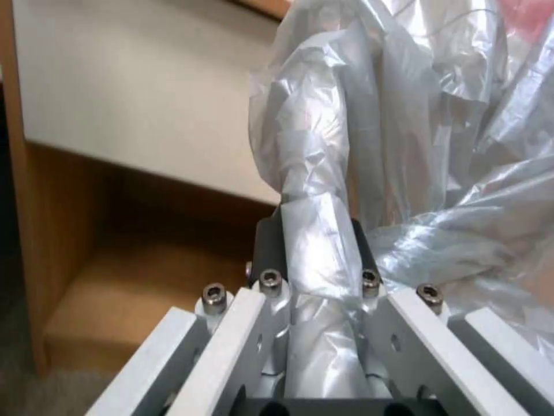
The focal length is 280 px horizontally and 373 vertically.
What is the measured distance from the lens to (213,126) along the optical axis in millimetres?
287

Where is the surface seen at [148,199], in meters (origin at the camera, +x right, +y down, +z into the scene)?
(-0.286, -0.013, 0.623)

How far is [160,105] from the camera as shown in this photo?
0.893 ft

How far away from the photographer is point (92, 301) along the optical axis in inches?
17.06

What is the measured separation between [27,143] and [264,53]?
0.794ft

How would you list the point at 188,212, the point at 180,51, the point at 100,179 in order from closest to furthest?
the point at 180,51 → the point at 100,179 → the point at 188,212

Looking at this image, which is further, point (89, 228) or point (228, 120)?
point (89, 228)

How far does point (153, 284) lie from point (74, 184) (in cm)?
17.4

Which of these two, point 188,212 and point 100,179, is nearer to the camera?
point 100,179

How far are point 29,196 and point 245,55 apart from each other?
0.833 feet

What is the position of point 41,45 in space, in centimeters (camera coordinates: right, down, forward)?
(-20.4, -10.5, 24.3)

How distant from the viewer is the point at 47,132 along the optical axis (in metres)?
0.27

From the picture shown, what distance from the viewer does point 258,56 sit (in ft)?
0.89

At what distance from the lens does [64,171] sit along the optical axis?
36.0 cm

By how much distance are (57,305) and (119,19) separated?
338 mm

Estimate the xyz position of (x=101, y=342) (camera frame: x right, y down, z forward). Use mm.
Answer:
(-251, 145, 400)

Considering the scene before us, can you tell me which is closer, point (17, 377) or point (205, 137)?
point (205, 137)

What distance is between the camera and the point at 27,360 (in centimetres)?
41.2

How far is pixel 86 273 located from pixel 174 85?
338 mm

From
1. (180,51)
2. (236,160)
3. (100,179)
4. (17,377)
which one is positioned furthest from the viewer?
(100,179)

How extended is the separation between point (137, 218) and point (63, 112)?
354mm

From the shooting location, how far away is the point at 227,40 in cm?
26.0

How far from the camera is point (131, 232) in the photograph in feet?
1.84
